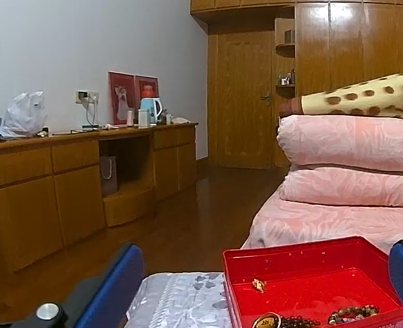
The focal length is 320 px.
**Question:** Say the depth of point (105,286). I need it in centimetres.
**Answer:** 9.4 cm

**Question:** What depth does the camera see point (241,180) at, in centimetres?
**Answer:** 343.3 cm

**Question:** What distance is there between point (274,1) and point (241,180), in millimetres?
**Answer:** 2074 mm

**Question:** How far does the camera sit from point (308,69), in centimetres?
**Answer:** 320.8 cm

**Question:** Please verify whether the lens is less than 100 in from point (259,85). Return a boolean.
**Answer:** False

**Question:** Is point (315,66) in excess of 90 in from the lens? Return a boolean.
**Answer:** True

